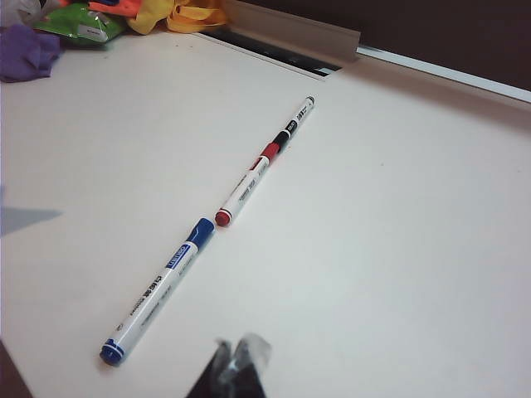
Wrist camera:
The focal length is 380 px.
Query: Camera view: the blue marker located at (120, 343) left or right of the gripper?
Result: left
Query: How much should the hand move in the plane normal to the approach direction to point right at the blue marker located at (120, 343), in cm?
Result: left by 9.9; down by 14.5
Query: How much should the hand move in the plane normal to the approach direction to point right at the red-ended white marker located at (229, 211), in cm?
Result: left by 3.7; down by 12.4
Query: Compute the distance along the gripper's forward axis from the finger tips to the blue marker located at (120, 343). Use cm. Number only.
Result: 11.0
